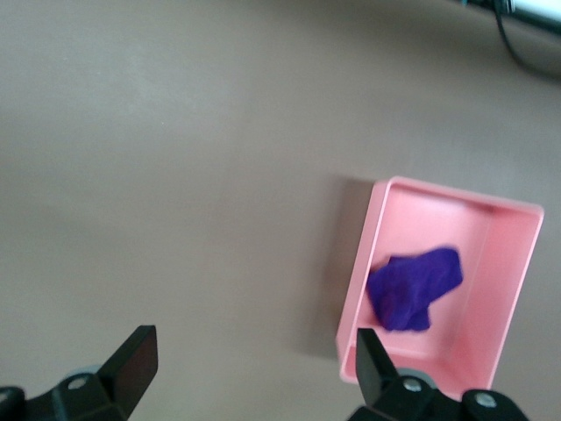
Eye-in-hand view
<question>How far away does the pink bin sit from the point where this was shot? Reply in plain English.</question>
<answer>In camera coordinates, the pink bin has a depth of 51.1 centimetres.</answer>
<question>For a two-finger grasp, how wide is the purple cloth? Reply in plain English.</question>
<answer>Width-wise, the purple cloth comes in at 16.4 centimetres.</answer>
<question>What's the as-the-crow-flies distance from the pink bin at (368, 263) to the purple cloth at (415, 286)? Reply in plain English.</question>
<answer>The segment joining the pink bin and the purple cloth has a length of 12.8 centimetres.</answer>
